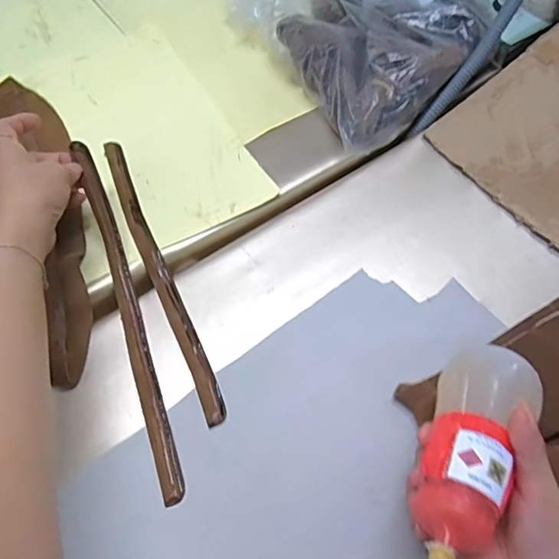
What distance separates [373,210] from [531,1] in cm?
35.4

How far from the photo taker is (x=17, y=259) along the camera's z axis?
338mm

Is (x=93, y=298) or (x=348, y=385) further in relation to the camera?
(x=93, y=298)

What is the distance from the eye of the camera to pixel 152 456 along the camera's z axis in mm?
395

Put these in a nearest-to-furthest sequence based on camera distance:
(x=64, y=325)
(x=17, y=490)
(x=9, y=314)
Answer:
1. (x=17, y=490)
2. (x=9, y=314)
3. (x=64, y=325)

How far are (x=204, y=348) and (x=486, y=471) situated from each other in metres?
0.241

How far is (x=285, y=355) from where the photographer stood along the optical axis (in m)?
0.437

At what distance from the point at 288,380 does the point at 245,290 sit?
9.3 centimetres

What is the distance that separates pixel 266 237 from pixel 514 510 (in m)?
0.304

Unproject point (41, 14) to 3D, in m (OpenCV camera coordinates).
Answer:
(-0.306, -0.340, 0.656)

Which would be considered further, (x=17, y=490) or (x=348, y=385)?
(x=348, y=385)

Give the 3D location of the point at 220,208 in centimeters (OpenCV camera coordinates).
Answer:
(-5.9, -7.1, 50.9)

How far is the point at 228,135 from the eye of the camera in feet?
1.824

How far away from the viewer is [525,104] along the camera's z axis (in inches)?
21.89

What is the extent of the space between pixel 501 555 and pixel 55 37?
709 mm

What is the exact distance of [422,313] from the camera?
0.461m

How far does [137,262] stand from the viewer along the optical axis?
18.71 inches

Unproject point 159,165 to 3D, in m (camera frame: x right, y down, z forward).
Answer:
(-0.125, -0.119, 0.533)

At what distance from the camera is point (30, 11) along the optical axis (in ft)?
2.154

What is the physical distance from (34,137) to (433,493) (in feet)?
1.653

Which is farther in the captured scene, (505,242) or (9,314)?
(505,242)

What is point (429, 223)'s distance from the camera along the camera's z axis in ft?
1.660

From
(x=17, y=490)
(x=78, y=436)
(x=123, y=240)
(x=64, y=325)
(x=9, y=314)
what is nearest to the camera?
(x=17, y=490)
